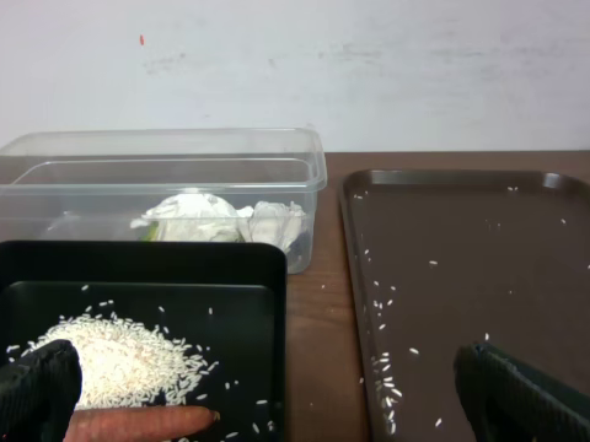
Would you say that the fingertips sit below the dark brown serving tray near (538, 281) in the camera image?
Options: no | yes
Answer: yes
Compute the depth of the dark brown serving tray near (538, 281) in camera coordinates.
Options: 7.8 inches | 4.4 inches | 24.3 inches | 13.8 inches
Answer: 13.8 inches
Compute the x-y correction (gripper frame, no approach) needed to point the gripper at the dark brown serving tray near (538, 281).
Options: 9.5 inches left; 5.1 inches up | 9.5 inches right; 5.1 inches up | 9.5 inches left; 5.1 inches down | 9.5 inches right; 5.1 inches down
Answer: 9.5 inches right; 5.1 inches down
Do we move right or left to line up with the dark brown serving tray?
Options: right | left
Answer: right
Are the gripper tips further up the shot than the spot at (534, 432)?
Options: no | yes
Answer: yes
